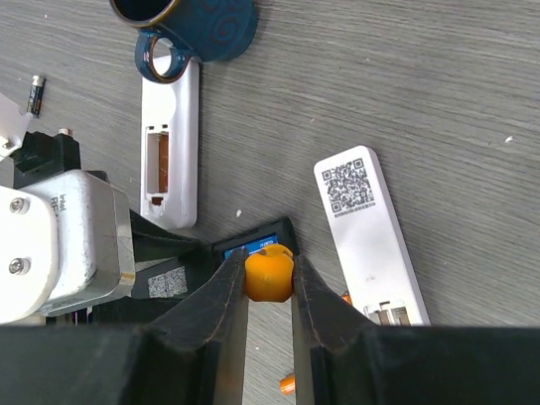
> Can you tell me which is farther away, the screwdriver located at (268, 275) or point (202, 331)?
The screwdriver located at (268, 275) is deeper.
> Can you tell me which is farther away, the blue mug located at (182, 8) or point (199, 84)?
Point (199, 84) is deeper.
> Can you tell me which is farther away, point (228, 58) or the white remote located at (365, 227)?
Point (228, 58) is deeper.
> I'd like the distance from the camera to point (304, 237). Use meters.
0.256m from the camera.
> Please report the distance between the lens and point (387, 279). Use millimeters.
209mm, roughly.
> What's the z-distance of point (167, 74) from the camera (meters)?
That's 0.248m.
